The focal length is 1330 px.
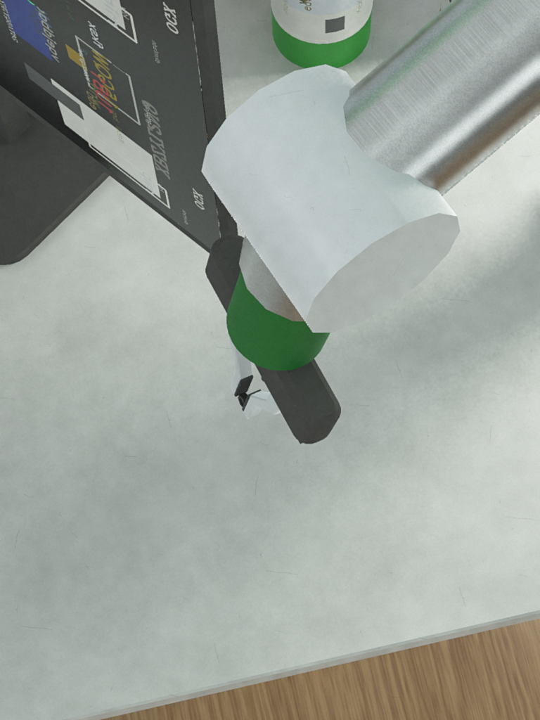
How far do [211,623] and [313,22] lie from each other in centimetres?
49.9

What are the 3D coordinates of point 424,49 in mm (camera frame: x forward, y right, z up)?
(642, 74, 150)

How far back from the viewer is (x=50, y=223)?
1.113 meters

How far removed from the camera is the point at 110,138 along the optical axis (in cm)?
91.6

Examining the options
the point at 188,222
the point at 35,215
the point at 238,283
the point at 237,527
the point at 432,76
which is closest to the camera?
the point at 432,76

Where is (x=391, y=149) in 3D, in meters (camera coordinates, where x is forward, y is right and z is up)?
(0.639, 0.059, 0.101)

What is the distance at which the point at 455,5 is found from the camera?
0.647m

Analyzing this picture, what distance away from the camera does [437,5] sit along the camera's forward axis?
119.6 centimetres

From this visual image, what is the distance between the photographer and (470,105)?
633mm

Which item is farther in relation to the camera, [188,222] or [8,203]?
[8,203]

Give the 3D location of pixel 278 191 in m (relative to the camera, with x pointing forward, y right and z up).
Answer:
(0.642, 0.004, 0.081)

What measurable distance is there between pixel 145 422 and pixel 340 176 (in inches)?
18.22

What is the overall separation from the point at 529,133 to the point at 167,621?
515mm

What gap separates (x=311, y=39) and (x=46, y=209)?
0.879 feet

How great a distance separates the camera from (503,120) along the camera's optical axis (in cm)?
64.2

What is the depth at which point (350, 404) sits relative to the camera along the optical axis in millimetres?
1057

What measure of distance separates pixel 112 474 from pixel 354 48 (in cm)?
42.9

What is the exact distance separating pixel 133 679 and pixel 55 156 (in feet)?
1.463

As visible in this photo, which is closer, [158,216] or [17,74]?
[17,74]

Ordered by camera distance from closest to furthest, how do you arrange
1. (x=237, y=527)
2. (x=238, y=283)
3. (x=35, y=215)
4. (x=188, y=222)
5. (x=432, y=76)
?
(x=432, y=76)
(x=238, y=283)
(x=188, y=222)
(x=237, y=527)
(x=35, y=215)

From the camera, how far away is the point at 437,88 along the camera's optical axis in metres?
0.633

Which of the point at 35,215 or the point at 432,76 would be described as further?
the point at 35,215

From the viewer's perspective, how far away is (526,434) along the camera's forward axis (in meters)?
1.044
